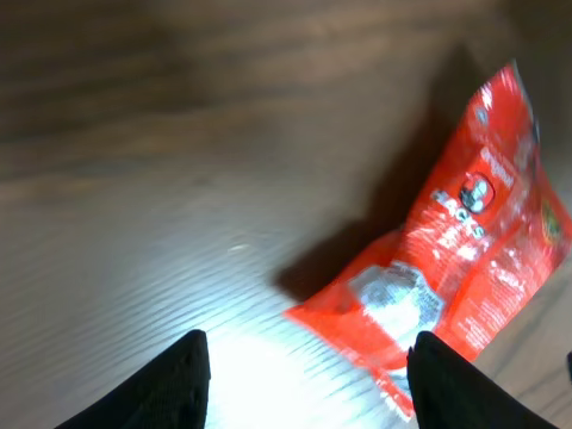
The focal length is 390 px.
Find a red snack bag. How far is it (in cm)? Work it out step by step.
Location: (445, 278)
Edges: (357, 365), (538, 156)
Size in pixels = sqrt((538 - 357)**2 + (365 - 156)**2) = 276 px
Actual size ~ 13.3 cm
Depth = focal length * actual size / size in pixels = 390 * 13.3 / 276 = 18.8 cm
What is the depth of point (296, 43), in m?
0.178
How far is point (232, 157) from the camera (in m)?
0.175
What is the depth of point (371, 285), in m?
0.167
